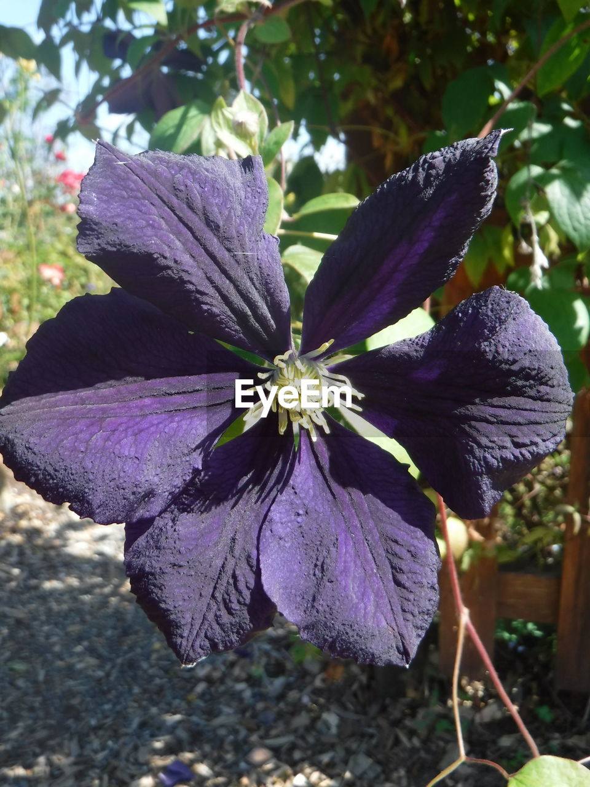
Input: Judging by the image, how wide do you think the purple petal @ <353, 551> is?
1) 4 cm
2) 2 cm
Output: 1) 4 cm
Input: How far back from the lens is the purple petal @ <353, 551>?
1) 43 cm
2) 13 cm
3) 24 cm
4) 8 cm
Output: 3) 24 cm
